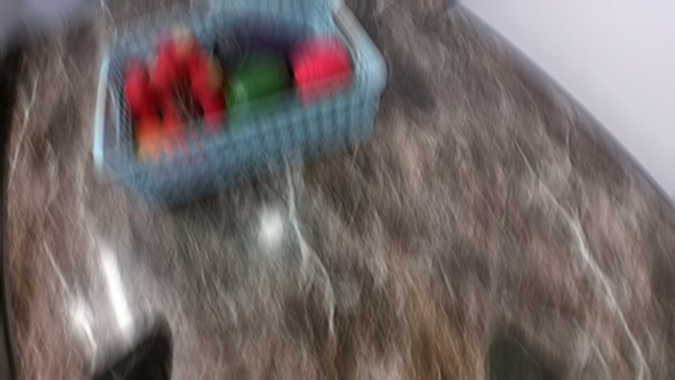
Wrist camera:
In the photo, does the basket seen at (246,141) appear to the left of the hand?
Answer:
Yes.
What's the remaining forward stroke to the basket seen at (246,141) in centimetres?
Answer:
Approximately 27.9cm.
